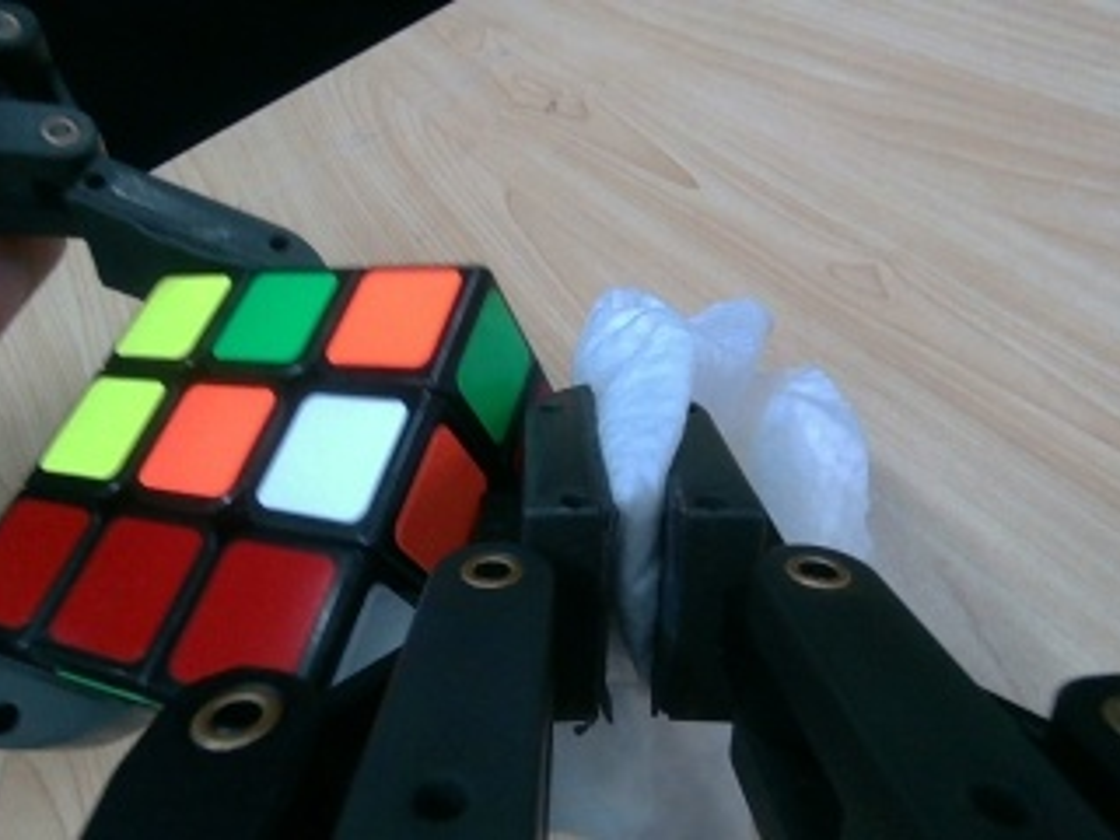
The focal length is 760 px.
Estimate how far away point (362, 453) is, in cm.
6.7
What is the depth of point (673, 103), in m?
0.315
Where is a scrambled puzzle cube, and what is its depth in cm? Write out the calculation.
Pixel: (281, 456)
Edge pixels: (130, 691), (416, 268)
Apparent size = sqrt((416 - 130)^2 + (691 - 268)^2) = 511 px
True size: about 4.6 cm
Distance from the camera = focal length * true size / apparent size = 760 * 4.6 / 511 = 6.8 cm
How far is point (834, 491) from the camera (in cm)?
12.8
